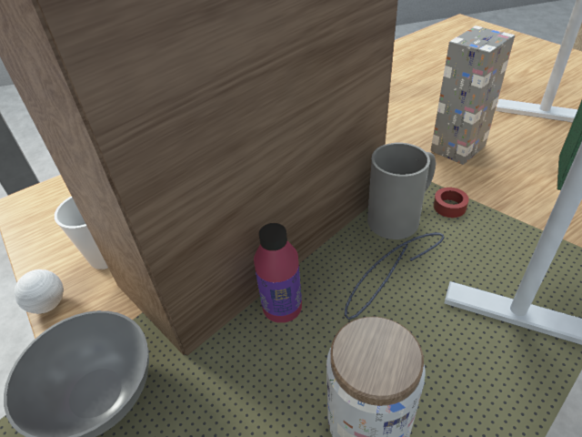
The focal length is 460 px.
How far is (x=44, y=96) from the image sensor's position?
0.366m

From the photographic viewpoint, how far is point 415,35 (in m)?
1.161

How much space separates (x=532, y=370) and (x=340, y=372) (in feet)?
0.850

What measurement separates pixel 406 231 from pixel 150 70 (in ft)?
1.402

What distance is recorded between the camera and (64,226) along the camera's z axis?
22.90 inches

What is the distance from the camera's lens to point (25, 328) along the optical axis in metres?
1.740

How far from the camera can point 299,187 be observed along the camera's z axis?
21.65 inches

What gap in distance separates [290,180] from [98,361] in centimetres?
30.9

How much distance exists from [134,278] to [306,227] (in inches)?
8.79

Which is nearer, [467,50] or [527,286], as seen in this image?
[527,286]

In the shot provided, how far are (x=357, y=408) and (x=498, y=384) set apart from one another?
208 millimetres

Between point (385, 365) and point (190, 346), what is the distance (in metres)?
0.255

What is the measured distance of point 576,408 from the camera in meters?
1.402

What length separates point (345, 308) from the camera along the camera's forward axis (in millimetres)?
572

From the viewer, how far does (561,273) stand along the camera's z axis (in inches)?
23.36

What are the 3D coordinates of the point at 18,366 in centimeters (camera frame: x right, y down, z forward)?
(-29.1, 15.8, 48.4)

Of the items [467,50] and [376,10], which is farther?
[467,50]

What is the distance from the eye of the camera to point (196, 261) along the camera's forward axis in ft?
1.561

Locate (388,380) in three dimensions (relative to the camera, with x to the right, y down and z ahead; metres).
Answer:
(0.077, 0.128, 0.365)

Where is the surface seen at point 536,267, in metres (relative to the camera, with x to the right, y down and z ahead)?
(0.255, 0.050, 0.482)
